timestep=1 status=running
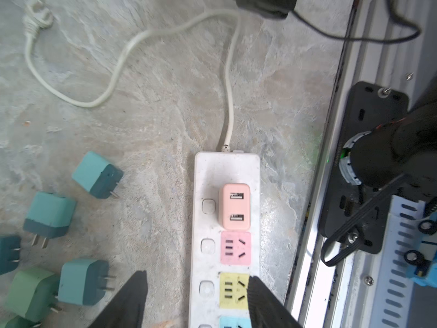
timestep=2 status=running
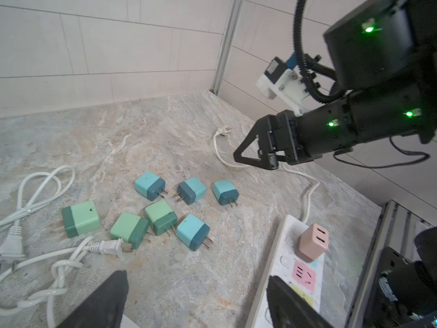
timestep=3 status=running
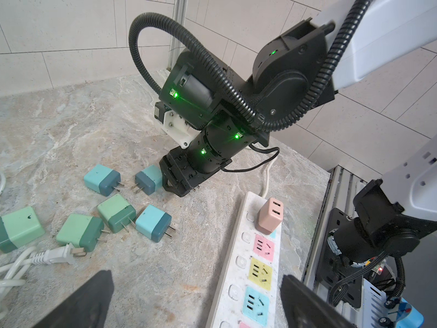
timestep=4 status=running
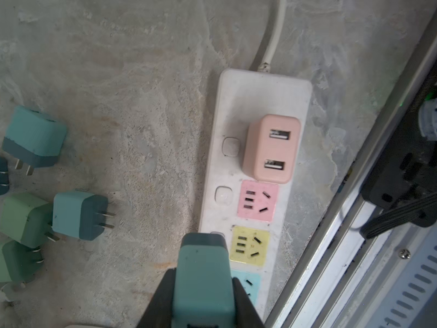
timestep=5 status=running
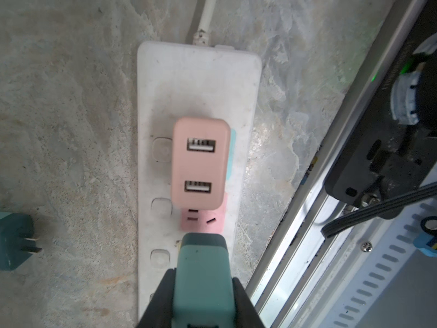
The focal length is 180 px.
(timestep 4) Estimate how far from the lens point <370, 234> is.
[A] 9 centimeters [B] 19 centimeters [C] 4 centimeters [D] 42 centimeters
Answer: B
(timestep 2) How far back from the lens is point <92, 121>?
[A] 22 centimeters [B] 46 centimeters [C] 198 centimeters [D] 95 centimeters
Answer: B
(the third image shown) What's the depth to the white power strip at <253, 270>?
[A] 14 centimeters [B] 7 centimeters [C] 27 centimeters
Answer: C
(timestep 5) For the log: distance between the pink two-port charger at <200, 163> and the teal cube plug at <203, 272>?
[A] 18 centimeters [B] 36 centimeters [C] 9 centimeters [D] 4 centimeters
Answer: D
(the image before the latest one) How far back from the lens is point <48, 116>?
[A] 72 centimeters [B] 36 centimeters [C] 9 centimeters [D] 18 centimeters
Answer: D
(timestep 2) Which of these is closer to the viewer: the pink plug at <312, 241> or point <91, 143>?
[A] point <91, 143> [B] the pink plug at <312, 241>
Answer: B
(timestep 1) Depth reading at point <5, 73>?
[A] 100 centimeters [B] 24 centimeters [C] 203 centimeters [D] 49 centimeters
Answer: B
